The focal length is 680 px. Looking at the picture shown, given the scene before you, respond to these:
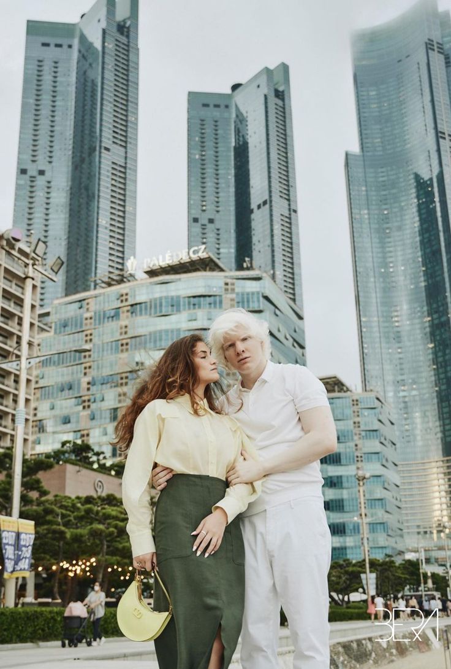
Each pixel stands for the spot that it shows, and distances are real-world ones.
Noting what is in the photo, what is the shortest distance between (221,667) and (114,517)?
83.6 feet

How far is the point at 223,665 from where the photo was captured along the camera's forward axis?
261 centimetres

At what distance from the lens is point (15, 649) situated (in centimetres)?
1545

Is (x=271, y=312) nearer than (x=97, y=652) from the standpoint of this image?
No

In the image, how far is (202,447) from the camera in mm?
2871

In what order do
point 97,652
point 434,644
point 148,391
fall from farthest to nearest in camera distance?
point 97,652
point 434,644
point 148,391

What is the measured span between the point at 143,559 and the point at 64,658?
19.0ft

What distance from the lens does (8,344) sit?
6438cm

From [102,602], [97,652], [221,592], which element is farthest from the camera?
[102,602]

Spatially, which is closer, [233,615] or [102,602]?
[233,615]

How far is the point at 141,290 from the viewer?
7625 cm

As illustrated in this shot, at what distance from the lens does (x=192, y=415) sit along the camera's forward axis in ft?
9.77

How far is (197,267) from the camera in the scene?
259ft

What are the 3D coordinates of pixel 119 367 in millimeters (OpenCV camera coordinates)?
(-11829, 3648, 75875)

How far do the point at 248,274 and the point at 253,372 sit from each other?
2835 inches

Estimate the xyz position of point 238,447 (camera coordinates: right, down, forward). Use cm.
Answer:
(6, 50, 300)

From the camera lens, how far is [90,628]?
17.3 meters

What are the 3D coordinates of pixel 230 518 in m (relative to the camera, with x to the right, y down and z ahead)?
(0.02, 0.74, 2.74)

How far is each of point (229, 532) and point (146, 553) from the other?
13.6 inches

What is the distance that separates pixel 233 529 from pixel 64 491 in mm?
41338

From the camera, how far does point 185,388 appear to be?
307cm

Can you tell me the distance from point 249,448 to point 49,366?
7945 cm

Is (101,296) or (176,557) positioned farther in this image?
(101,296)
